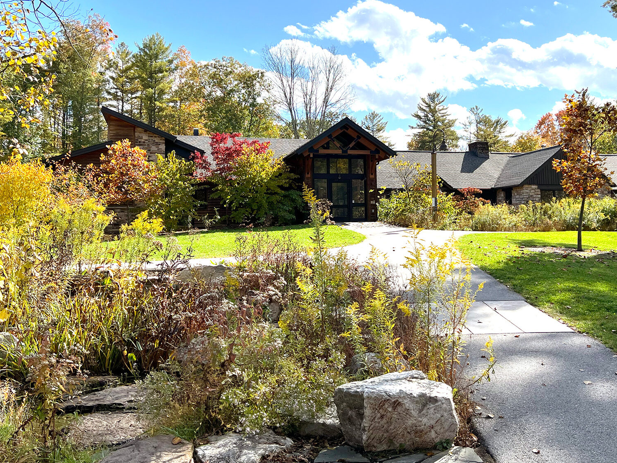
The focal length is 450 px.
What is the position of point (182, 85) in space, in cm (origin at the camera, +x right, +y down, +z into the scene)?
(-957, -1112, 3519)

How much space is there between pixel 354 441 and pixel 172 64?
121 feet

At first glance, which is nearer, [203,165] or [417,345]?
[417,345]

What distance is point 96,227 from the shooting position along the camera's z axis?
8512 mm

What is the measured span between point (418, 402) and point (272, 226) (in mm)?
14710

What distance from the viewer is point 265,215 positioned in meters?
17.4

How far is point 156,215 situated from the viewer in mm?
16931

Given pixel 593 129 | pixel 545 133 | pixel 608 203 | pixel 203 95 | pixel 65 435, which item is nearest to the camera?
pixel 65 435

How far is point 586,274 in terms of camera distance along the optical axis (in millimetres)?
7336

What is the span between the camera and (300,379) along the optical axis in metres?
2.95

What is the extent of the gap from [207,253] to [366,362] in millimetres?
6765

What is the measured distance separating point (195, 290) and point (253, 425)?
2277 millimetres

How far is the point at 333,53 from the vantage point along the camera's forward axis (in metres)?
34.0

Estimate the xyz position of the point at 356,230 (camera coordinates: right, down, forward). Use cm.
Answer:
(163, -3, 1519)

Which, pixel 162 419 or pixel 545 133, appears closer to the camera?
pixel 162 419

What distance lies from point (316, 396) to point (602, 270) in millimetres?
7051

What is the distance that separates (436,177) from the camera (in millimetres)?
17919

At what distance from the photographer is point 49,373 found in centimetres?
253

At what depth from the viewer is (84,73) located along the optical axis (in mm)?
30267

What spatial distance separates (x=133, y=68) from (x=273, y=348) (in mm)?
35309

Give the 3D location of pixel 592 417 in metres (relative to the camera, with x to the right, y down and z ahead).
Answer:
(1.95, 1.28, 2.96)

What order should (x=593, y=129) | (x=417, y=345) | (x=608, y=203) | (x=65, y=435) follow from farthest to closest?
(x=608, y=203), (x=593, y=129), (x=417, y=345), (x=65, y=435)

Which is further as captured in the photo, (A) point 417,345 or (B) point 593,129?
(B) point 593,129
